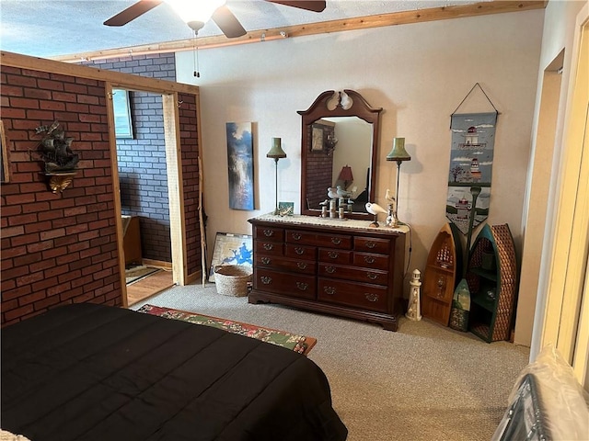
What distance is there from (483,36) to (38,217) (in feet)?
12.0

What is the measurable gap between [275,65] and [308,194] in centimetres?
131

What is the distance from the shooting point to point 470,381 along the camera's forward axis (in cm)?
252

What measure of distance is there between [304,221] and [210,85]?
189 cm

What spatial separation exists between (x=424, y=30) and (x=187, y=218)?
2.93 m

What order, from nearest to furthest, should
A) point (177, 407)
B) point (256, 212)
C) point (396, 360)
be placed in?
point (177, 407), point (396, 360), point (256, 212)

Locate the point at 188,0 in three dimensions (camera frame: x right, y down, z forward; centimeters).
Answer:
(-51, -106, 187)

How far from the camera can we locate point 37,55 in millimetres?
4859

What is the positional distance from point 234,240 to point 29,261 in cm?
198

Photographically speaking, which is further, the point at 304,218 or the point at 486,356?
the point at 304,218

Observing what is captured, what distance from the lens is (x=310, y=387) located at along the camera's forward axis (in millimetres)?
1672

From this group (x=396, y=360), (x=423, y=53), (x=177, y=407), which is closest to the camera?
(x=177, y=407)

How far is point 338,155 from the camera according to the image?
3.67m

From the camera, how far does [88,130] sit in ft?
10.2

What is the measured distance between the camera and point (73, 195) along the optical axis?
3.02 m

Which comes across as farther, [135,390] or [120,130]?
[120,130]

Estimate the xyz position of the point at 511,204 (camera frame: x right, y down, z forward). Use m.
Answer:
(1.77, -0.13, 3.17)

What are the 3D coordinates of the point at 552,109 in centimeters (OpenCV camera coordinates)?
(177, -76, 267)

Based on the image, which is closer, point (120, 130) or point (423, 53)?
point (423, 53)

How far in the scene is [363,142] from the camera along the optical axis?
3551 millimetres

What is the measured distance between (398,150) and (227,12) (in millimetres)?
1715

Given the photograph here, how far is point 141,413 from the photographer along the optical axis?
1.34 m

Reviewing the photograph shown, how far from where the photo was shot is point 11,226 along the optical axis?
2.63 m
